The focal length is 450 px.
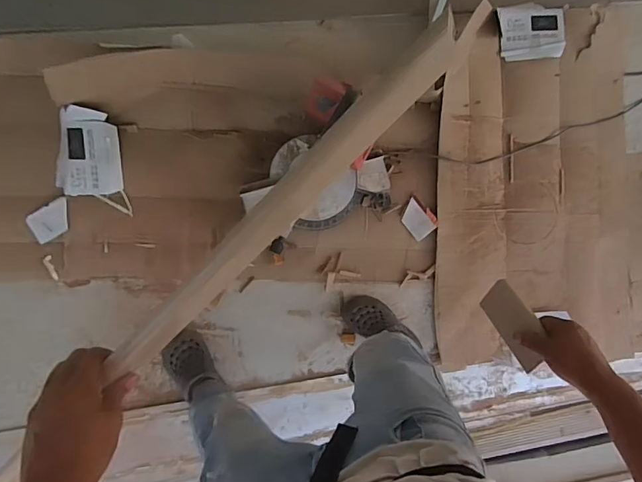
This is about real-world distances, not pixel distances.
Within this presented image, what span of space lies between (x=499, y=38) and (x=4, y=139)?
1486mm

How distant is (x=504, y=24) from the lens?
4.302ft

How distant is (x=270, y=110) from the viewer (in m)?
1.295

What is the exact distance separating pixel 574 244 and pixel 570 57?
23.40 inches

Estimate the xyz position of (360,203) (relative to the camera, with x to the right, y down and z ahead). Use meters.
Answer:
(0.122, -0.112, 1.340)

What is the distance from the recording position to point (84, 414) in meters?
0.436

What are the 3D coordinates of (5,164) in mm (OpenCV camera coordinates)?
(-911, -223, 1424)

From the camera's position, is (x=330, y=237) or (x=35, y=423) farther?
(x=330, y=237)

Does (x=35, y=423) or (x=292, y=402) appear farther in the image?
(x=292, y=402)

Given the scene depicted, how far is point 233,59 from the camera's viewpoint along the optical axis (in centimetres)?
125.2

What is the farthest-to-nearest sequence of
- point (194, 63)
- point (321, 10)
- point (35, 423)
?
point (321, 10) → point (194, 63) → point (35, 423)

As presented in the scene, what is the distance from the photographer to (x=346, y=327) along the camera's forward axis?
137.9 centimetres

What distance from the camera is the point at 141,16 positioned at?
4.427 ft

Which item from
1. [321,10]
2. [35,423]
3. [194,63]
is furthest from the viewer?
[321,10]

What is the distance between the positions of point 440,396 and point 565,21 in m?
1.246

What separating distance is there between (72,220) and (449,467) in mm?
1207

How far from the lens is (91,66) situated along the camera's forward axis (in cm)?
121.5

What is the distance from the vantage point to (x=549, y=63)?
1.327 metres

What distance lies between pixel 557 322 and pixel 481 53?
3.278 ft

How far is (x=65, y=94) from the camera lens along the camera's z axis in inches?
47.90

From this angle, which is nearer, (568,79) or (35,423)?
(35,423)

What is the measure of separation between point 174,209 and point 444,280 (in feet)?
2.763

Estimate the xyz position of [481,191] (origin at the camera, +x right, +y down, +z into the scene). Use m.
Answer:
(0.508, -0.156, 1.358)
